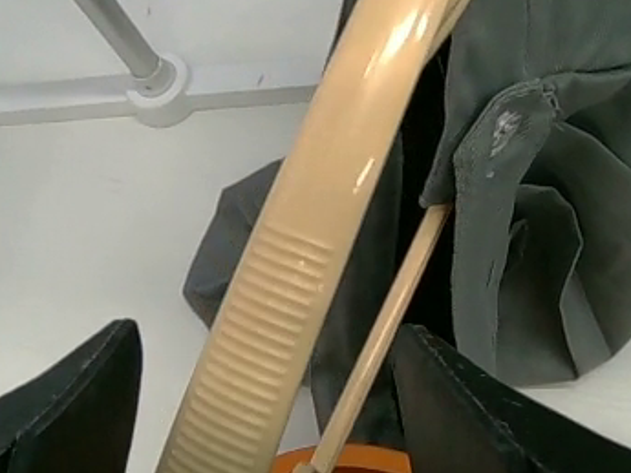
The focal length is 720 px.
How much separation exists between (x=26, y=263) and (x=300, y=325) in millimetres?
500

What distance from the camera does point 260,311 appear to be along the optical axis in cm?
10.8

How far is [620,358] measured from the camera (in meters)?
0.417

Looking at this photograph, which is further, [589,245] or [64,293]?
[64,293]

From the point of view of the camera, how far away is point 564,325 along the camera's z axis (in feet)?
1.266

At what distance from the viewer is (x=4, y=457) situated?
3.05 inches

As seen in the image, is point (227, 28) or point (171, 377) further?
point (227, 28)

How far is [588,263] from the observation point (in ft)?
1.236

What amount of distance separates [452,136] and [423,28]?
61 mm

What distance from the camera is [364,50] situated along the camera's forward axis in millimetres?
115

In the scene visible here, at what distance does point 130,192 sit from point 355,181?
0.475 meters

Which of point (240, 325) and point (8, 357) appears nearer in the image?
point (240, 325)

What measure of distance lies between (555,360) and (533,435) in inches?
13.07

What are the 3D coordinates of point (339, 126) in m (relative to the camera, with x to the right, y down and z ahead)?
(0.004, -0.017, 0.113)

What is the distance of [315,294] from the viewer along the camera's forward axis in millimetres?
109

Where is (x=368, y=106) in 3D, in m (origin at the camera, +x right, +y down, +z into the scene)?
(0.008, -0.020, 0.113)

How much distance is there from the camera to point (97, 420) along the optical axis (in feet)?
0.353

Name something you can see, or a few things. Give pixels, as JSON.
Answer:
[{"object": "hanger", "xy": [308, 265]}]
